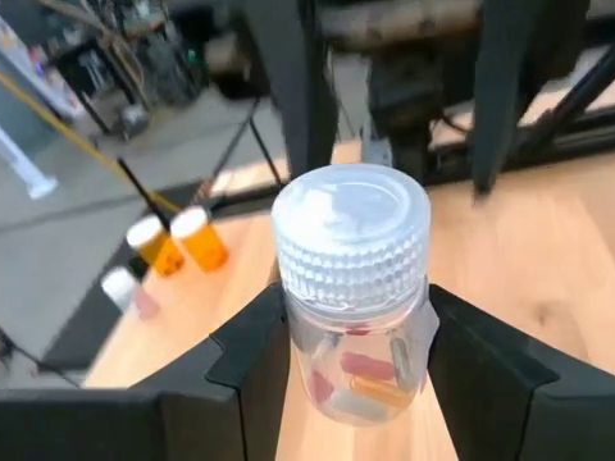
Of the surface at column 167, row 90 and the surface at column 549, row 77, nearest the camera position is the surface at column 549, row 77.
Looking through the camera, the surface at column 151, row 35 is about 14.0 feet away.
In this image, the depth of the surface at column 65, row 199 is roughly 12.2 feet.
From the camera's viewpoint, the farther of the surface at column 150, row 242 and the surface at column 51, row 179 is the surface at column 51, row 179.
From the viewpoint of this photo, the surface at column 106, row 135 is 14.6 feet away.
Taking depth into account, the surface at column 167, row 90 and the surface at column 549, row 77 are 15.8 feet apart.
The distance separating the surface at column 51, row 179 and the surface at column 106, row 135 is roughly 2.3 feet.
